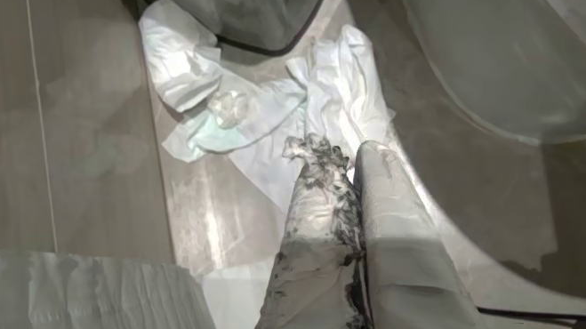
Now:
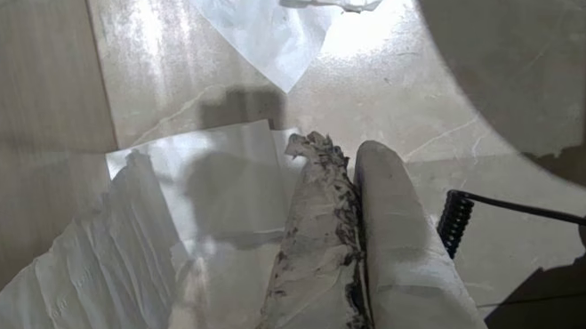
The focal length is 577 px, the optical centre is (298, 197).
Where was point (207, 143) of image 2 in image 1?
[250, 274]
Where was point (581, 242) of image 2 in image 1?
out of view
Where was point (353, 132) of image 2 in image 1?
hidden
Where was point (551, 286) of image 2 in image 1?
out of view
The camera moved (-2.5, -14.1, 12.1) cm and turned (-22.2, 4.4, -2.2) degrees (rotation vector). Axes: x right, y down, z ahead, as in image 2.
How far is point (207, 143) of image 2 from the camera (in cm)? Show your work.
In image 1: (250, 274)
Lens distortion: small
Without the rotation = (250, 274) rotated by (22.2, -4.4, 2.2) degrees = (204, 43)
Shift in y = 43 - 143 = -100 px
Pixels from centre = 43 - 197 = -154 px
Depth = (focal length * move down - pixels from centre * move ahead) / shift = (577 * (-14.1) - (-154) * 12.1) / (-100) = (-8135.7 - (-1863.4)) / (-100) = -6272.3 / (-100) = 62.7 cm
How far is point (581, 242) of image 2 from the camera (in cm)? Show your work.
In image 1: out of view, so can't triangulate
Depth by eye ≈ 64.0 cm
